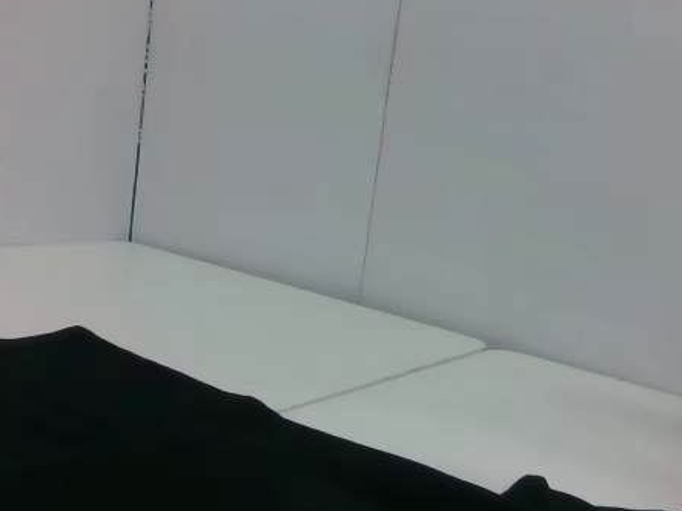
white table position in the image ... (x=440, y=395)
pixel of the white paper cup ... white paper cup not visible
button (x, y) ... button not found
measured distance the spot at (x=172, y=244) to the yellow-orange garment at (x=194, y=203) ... not visible
